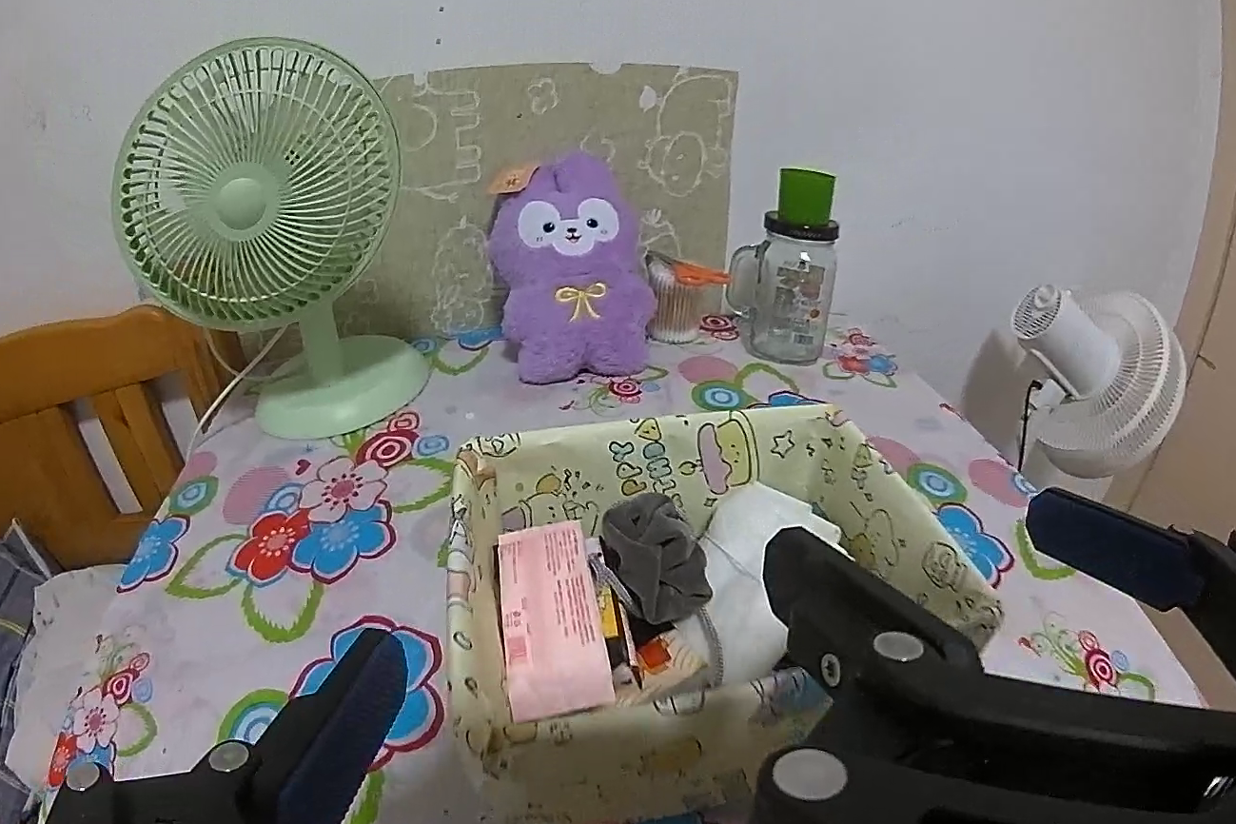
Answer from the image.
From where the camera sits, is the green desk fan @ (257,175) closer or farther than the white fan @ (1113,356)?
closer
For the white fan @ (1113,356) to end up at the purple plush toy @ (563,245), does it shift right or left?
left
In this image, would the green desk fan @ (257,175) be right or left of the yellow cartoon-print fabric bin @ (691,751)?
left
